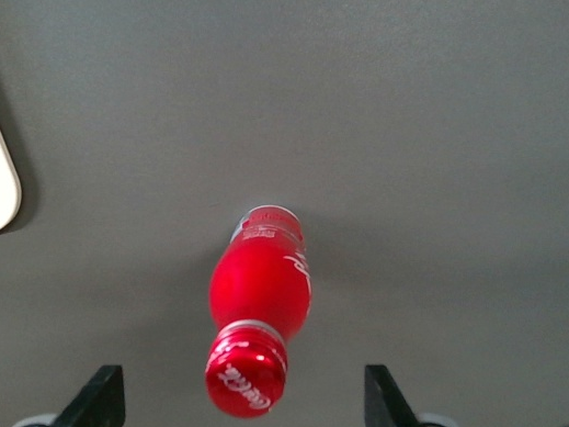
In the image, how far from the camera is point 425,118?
294mm

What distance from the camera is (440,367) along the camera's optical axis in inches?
13.00

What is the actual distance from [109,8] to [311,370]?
0.297 meters

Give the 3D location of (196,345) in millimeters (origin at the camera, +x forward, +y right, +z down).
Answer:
(322, -68, 102)

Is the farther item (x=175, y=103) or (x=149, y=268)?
(x=149, y=268)

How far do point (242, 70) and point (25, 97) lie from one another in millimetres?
151

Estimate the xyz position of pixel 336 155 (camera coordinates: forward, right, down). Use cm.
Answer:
(29.7, 3.5, -4.0)

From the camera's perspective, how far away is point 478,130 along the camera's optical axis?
29.6 cm

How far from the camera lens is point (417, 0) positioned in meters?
0.279

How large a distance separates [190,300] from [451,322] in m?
0.199

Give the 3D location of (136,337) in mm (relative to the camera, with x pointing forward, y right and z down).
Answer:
(320, -115, 97)

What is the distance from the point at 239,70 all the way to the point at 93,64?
9.9 centimetres

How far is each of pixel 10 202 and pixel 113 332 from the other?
4.80 inches

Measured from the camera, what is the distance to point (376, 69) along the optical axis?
0.287 meters

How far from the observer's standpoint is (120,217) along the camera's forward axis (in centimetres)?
30.2

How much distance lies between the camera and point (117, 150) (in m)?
0.293

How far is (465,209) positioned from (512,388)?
0.153m

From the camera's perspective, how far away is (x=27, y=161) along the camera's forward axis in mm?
293

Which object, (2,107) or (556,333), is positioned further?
(556,333)

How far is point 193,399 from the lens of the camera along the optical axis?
332 millimetres

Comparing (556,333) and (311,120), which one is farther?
(556,333)
